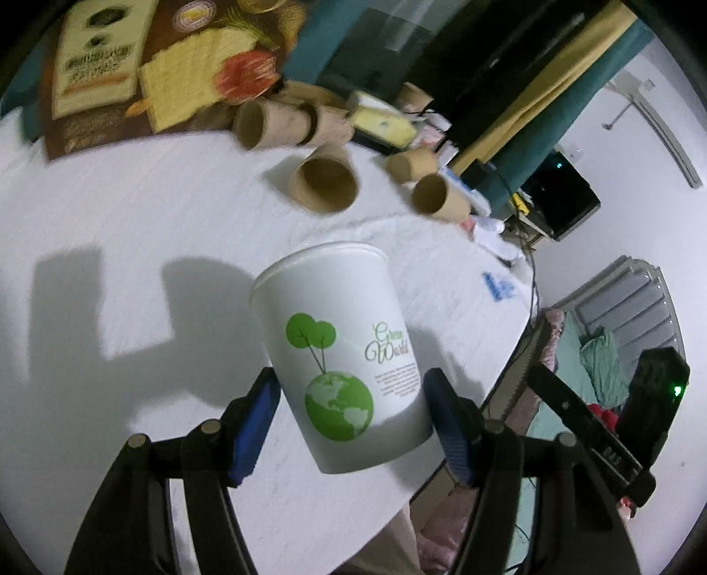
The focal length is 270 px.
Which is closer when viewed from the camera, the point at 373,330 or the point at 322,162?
the point at 373,330

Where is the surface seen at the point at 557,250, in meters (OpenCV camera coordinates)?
(1.562, -0.383, 1.578)

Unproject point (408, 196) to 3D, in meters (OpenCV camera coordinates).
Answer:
(0.099, -0.178, 0.433)

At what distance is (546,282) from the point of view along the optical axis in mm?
1745

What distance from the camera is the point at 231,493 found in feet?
0.43

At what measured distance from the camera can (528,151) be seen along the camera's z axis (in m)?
0.76

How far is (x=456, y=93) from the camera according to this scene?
80.1 centimetres

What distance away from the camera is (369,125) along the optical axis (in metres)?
0.41

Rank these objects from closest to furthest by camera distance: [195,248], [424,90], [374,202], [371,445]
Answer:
[371,445] < [195,248] < [374,202] < [424,90]

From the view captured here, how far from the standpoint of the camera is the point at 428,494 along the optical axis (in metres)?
0.67

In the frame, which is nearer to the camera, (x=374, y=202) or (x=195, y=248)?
(x=195, y=248)

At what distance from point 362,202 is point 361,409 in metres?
0.32

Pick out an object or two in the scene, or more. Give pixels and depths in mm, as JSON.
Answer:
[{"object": "white paper cup", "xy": [342, 354], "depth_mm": 94}]

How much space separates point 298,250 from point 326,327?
0.18 meters

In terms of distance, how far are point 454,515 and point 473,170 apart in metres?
0.89

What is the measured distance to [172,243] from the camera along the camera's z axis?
7.75 inches

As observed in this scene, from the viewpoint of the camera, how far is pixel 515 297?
455mm

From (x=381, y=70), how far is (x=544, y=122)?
70.3cm
